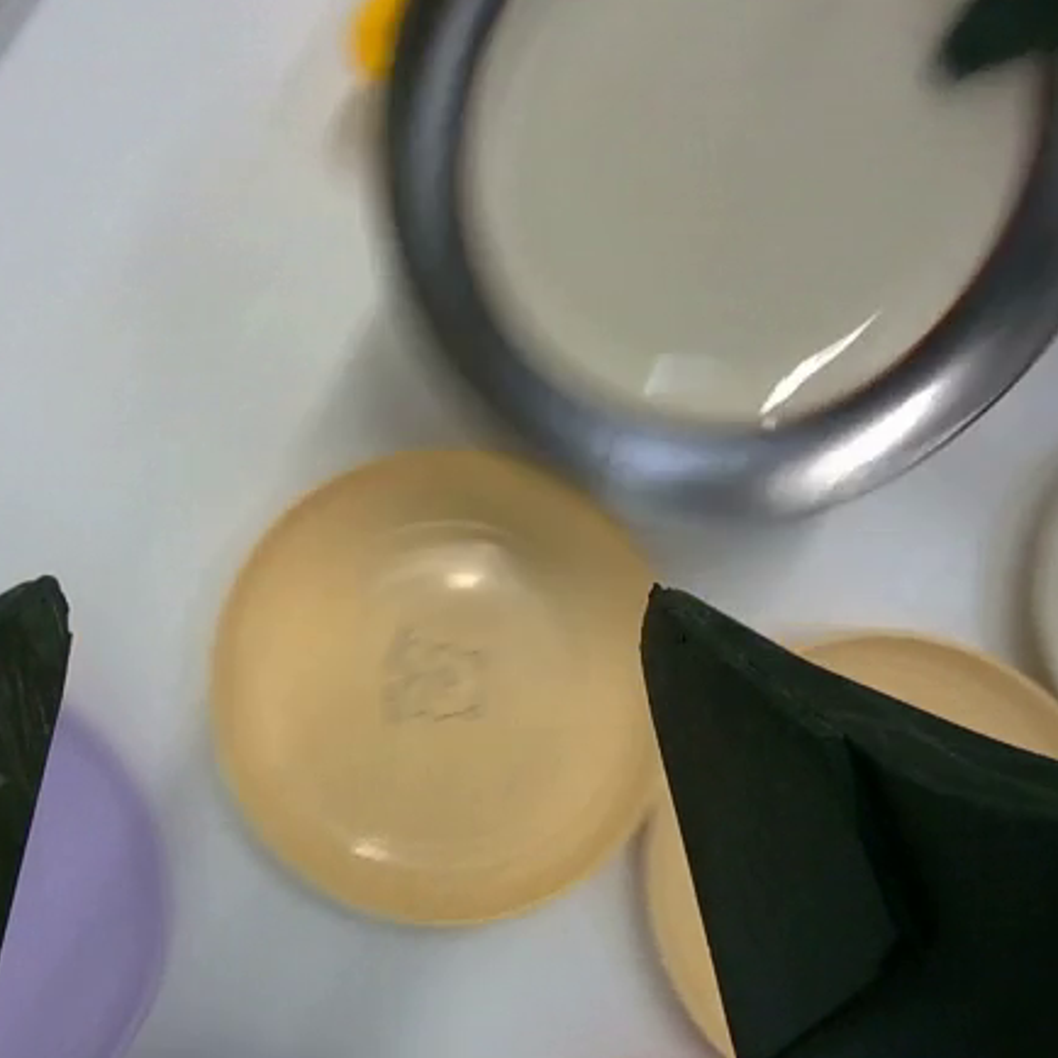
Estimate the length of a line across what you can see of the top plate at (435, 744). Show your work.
Physical size ≈ 19.8 cm
Edges: (433, 454), (433, 922)
Size in pixels = 922 - 454 = 468 px
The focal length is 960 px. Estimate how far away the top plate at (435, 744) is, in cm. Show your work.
Depth = focal length * physical size / size in pixels = 960 * 19.8 / 468 = 40.6 cm
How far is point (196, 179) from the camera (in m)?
0.461
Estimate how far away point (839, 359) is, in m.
0.293
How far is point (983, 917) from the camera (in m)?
0.064
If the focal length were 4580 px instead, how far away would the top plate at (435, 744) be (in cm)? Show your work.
Depth = focal length * physical size / size in pixels = 4580 * 19.8 / 468 = 193.8 cm
